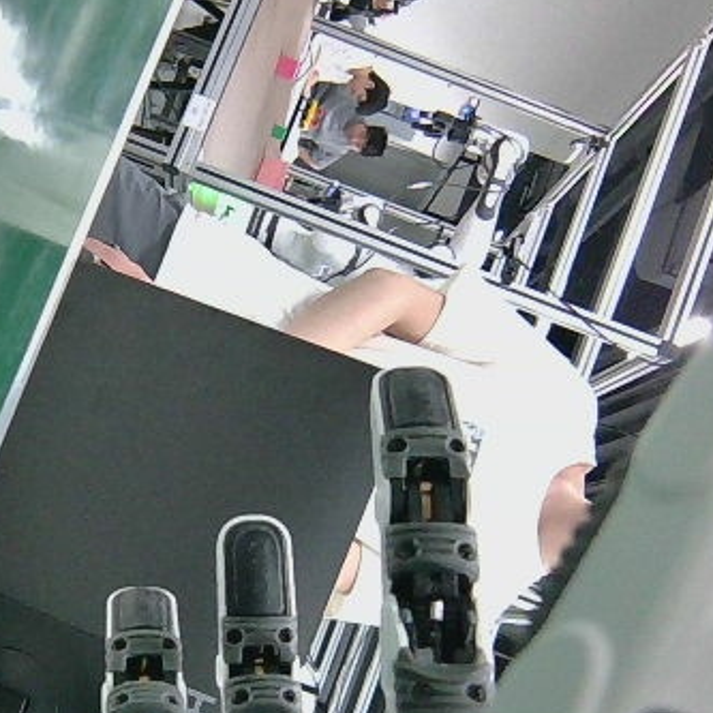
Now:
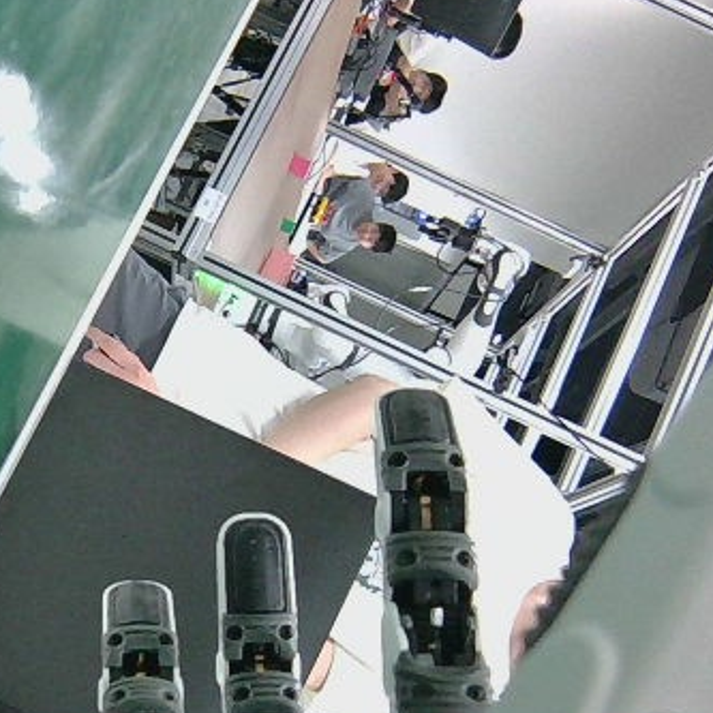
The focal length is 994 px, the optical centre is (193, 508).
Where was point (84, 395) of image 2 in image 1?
[90, 300]
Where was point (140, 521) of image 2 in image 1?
[157, 420]
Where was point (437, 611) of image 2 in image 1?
moved
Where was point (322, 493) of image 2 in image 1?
[339, 377]
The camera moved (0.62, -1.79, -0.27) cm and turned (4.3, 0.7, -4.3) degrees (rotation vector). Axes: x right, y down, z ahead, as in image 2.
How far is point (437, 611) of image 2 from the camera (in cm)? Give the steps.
Same point in image 1: it moved, so can't triangulate
Estimated depth ≈ 17.4 cm
